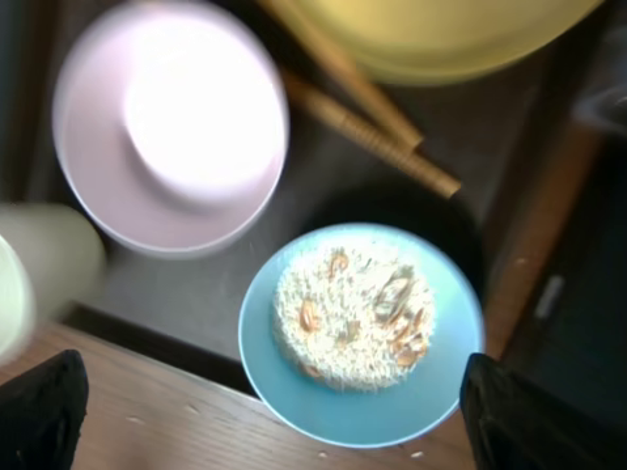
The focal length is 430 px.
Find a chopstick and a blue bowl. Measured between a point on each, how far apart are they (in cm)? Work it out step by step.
Chopstick: at (320, 105), depth: about 23.7 cm
Blue bowl: at (352, 419), depth: about 23.9 cm
Difference in the image plane: about 17.8 cm
Depth difference = 23.9 - 23.7 = 0.2 cm
Total distance = sqrt(difference in the image plane^2 + depth difference^2) = sqrt(17.8^2 + 0.2^2) = 17.8 cm
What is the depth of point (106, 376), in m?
0.29
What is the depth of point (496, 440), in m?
0.08
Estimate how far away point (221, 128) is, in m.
0.24
